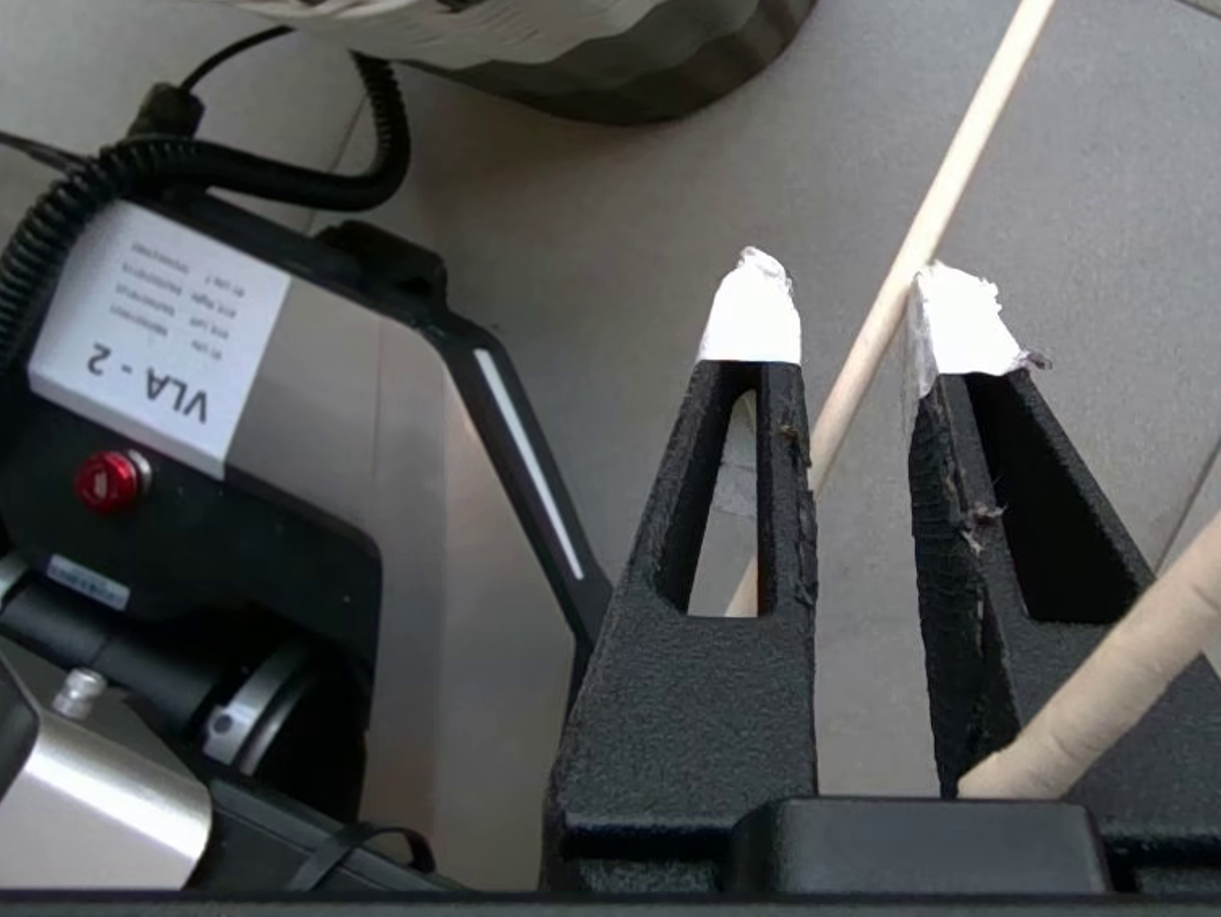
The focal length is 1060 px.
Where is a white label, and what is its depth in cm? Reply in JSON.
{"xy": [164, 311], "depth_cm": 45.9}
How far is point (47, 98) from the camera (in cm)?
73.7
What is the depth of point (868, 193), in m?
0.676
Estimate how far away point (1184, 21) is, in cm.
64.9
